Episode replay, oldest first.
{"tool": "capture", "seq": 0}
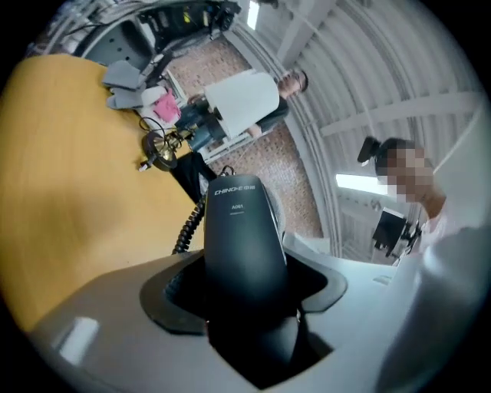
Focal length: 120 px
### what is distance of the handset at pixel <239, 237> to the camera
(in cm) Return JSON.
{"estimate_cm": 8.9}

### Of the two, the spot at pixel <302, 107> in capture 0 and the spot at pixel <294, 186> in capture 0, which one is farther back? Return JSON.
{"estimate": "spot at pixel <294, 186> in capture 0"}

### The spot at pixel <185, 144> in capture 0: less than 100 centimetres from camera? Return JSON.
{"estimate": true}

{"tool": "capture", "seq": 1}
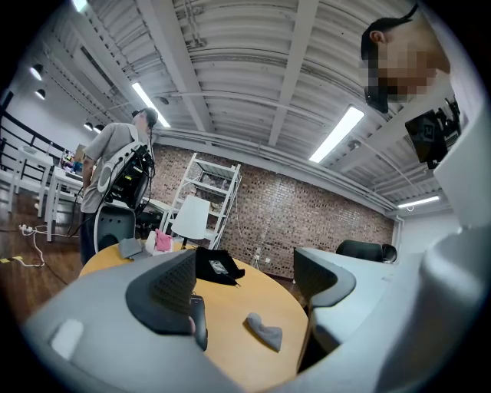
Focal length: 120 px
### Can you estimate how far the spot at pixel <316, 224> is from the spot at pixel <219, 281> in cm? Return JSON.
{"estimate_cm": 275.4}

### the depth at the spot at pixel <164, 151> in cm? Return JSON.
{"estimate_cm": 306.0}

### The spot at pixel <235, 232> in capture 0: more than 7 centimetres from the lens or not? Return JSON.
{"estimate": true}

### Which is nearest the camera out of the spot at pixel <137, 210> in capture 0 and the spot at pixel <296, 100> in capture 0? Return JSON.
{"estimate": "spot at pixel <137, 210> in capture 0"}

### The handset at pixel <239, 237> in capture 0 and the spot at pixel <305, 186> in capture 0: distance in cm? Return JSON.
{"estimate_cm": 293.7}

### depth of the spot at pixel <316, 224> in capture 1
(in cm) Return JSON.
{"estimate_cm": 248.3}

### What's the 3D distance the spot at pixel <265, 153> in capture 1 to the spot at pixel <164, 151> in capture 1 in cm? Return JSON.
{"estimate_cm": 302.5}

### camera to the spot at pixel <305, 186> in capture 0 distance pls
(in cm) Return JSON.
{"estimate_cm": 260.4}

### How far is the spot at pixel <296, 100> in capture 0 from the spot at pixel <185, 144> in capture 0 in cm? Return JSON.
{"estimate_cm": 235.7}

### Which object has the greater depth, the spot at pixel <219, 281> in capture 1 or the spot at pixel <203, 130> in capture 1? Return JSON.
{"estimate": "spot at pixel <203, 130> in capture 1"}

